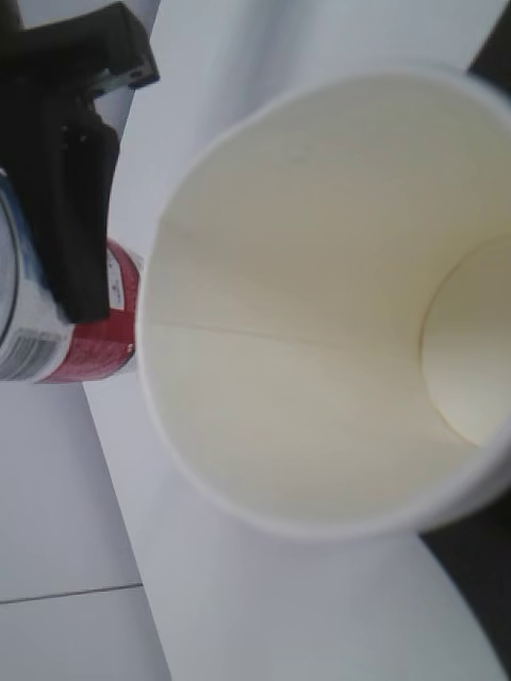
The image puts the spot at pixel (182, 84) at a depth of 46 cm.
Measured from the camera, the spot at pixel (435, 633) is 19 cm away.
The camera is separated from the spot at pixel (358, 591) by 22 cm.
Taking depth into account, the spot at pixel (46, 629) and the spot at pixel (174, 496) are 12 cm apart.
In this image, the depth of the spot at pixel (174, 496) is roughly 37 cm.
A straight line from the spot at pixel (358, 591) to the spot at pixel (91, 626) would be 23 cm long.
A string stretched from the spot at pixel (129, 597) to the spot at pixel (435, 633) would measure 27 cm.
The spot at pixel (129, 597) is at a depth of 39 cm.
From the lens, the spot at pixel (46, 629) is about 35 cm away.
